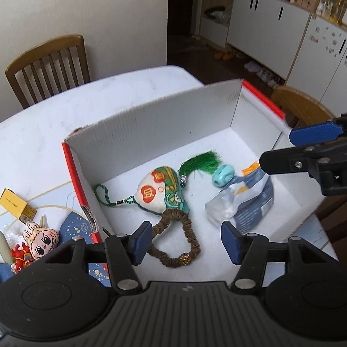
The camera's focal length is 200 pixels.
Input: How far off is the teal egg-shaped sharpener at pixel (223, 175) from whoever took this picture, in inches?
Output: roughly 11.1 in
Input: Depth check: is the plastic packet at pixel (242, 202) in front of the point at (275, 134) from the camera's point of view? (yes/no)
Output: yes
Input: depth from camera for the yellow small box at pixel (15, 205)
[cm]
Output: roughly 23.9 cm
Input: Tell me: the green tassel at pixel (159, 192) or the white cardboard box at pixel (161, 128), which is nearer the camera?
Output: the green tassel
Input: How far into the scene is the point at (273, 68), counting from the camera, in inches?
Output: roughly 65.4 in
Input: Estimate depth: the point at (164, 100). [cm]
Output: roughly 24.8 cm
